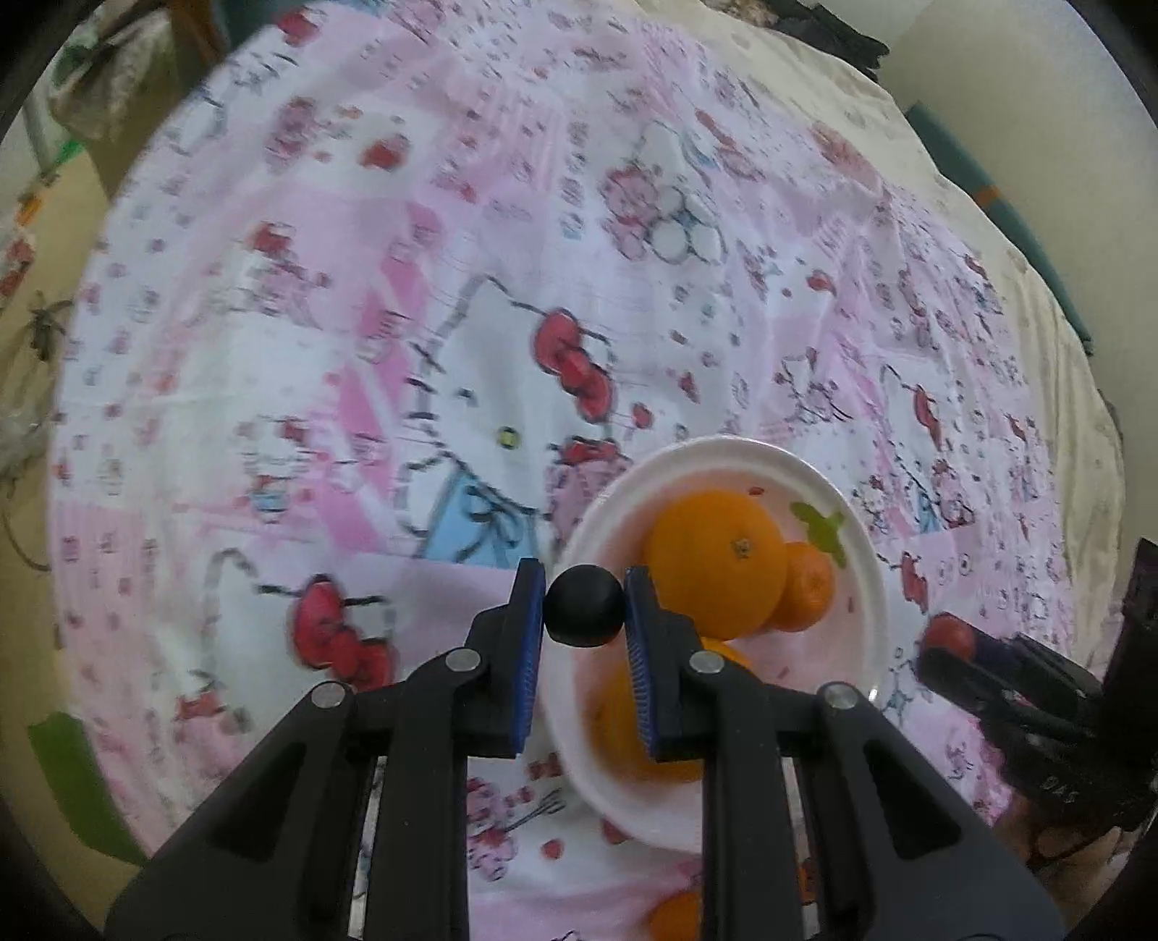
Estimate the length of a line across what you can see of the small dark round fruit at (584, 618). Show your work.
Real size ~ 2.2 cm
Edges: (584, 564), (584, 648)
Apparent size = 648 - 564 = 84 px
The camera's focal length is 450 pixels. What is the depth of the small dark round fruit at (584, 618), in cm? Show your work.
Depth = focal length * real size / apparent size = 450 * 2.2 / 84 = 11.8 cm
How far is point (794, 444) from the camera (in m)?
0.240
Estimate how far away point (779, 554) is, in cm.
16.5
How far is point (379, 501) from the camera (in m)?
0.147
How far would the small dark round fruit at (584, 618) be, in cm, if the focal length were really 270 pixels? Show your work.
Depth = focal length * real size / apparent size = 270 * 2.2 / 84 = 7.1 cm
